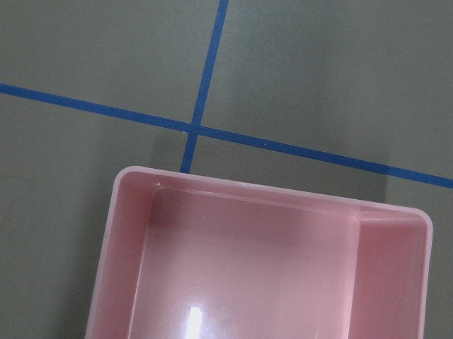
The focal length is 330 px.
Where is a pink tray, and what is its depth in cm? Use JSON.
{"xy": [209, 258], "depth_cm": 33.6}
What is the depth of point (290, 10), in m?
0.37
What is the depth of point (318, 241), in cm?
34.4
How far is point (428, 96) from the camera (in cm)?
36.8
